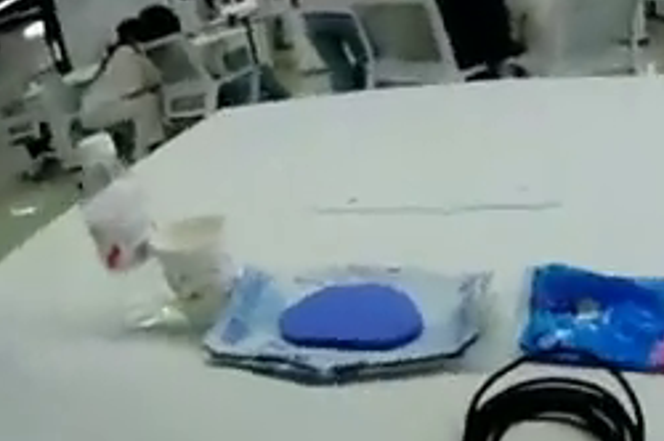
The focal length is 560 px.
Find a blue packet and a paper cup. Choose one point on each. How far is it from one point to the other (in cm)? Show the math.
Blue packet: pixel (625, 322), depth ≈ 35.7 cm
Paper cup: pixel (189, 251), depth ≈ 42.9 cm
Gap across the image ≈ 32.2 cm
Depth gap = 42.9 − 35.7 = 7.2 cm
Straight-line distance = √(gap across the image² + depth gap²) = √(32.2² + 7.2²) = 33.0 cm
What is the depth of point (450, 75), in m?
2.134
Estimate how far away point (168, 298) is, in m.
0.529
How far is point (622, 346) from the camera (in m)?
0.343
